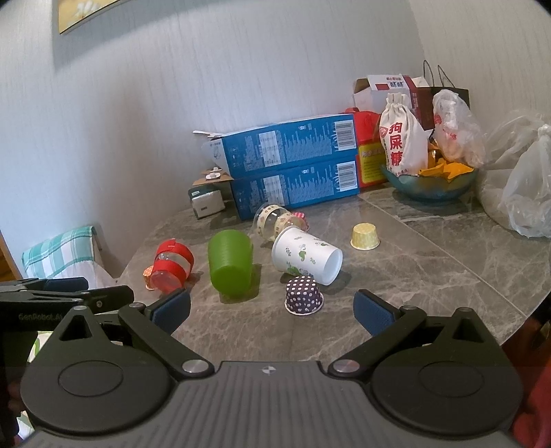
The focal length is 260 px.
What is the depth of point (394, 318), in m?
0.087
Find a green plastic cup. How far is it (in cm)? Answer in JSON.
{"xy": [230, 265], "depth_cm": 33.4}
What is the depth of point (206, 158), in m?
0.772
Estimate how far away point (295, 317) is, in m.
0.294
